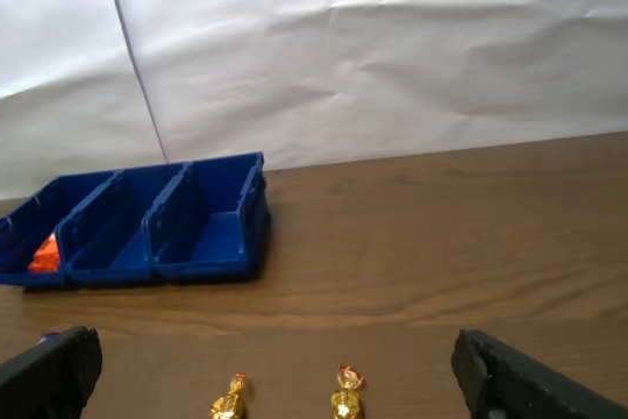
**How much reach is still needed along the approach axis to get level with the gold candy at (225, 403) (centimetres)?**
Still 9.5 cm.

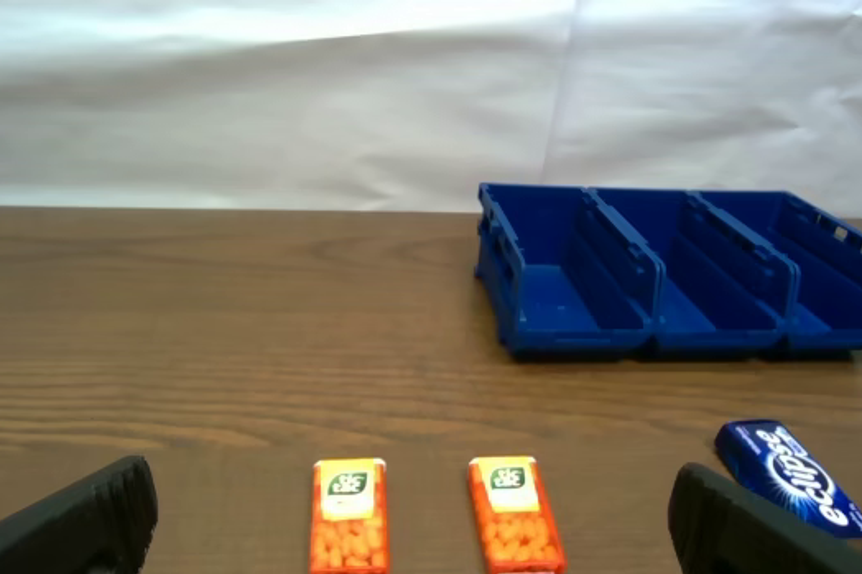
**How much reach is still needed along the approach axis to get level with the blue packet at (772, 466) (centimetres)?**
Still 15.6 cm.

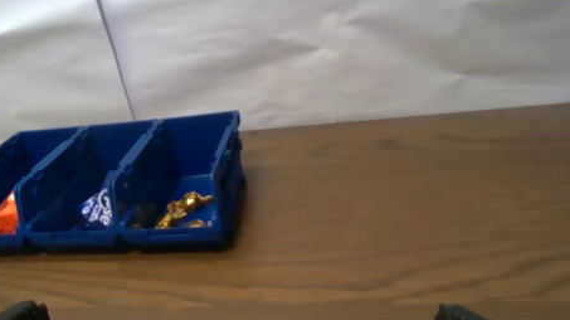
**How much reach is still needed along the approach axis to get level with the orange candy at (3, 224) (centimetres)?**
Still 27.1 cm.

